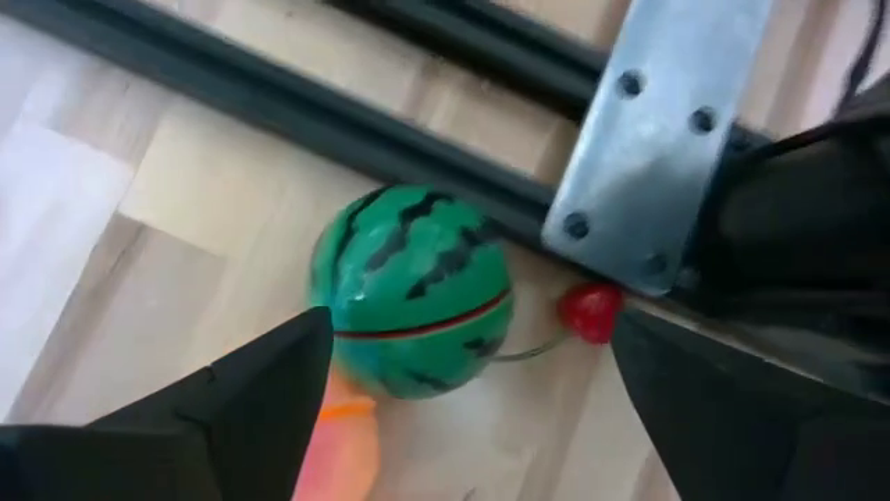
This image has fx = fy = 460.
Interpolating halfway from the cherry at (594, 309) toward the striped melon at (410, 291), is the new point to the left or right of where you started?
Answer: Left
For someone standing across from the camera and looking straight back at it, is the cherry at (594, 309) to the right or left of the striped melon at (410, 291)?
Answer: Left
